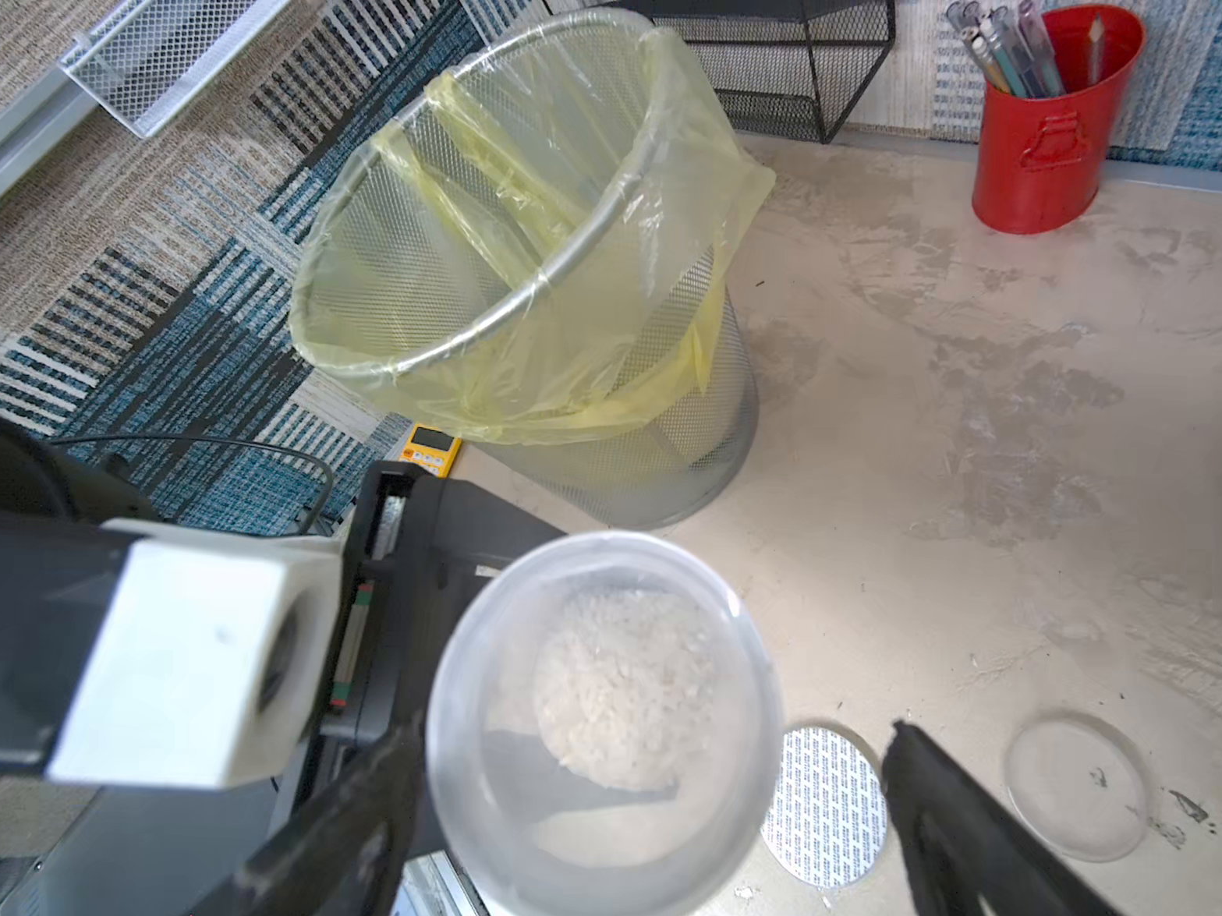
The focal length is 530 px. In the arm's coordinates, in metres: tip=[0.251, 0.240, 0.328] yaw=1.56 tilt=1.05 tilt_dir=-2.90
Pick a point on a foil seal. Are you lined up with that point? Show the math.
Foil seal: at (826, 811)
Going straight down, the gripper lands at: (847, 789)
Error right in the picture ≈ -0.015 m
Error up in the picture ≈ -0.011 m
Picture right, in the arm's axes = (cos(yaw), sin(yaw)) = (cos(1.56), sin(1.56)) = (0.011, 1.000)
Picture up, in the arm's axes = (-sin(yaw), cos(yaw)) = (-1.000, 0.011)
Move = error right × picture right + error up × picture up = -0.015 × (0.011, 1.000) + (-0.011) × (-1.000, 0.011) = (0.011, -0.015) m
New position = tip + move = (0.251, 0.240) + (0.011, -0.015) = (0.262, 0.225) m
Distance to move = √(0.011² + (-0.015)²) = 0.019 m
Lined up (within 0.02 m)? 0.019 < 0.02, so yes
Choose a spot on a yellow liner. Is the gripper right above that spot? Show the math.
Yellow liner: at (642, 162)
Going straight down, the gripper lands at: (847, 789)
Error right in the picture ≈ -0.019 m
Error up in the picture ≈ 0.224 m
Picture right, in the arm's axes = (cos(yaw), sin(yaw)) = (cos(1.56), sin(1.56)) = (0.011, 1.000)
Picture up, in the arm's axes = (-sin(yaw), cos(yaw)) = (-1.000, 0.011)
Move = error right × picture right + error up × picture up = -0.019 × (0.011, 1.000) + 0.224 × (-1.000, 0.011) = (-0.224, -0.017) m
New position = tip + move = (0.251, 0.240) + (-0.224, -0.017) = (0.027, 0.223) m
Distance to move = √((-0.224)² + (-0.017)²) = 0.225 m
Lined up (within 0.02 m)? 0.225 ≥ 0.02, so no
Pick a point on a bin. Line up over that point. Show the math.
Bin: at (546, 285)
Going straight down, the gripper lands at: (847, 789)
Error right in the picture ≈ -0.067 m
Error up in the picture ≈ 0.174 m
Picture right, in the arm's axes = (cos(yaw), sin(yaw)) = (cos(1.56), sin(1.56)) = (0.011, 1.000)
Picture up, in the arm's axes = (-sin(yaw), cos(yaw)) = (-1.000, 0.011)
Move = error right × picture right + error up × picture up = -0.067 × (0.011, 1.000) + 0.174 × (-1.000, 0.011) = (-0.175, -0.065) m
New position = tip + move = (0.251, 0.240) + (-0.175, -0.065) = (0.076, 0.175) m
Distance to move = √((-0.175)² + (-0.065)²) = 0.187 m
Lined up to begin with (within 0.02 m)? 0.187 ≥ 0.02, so no
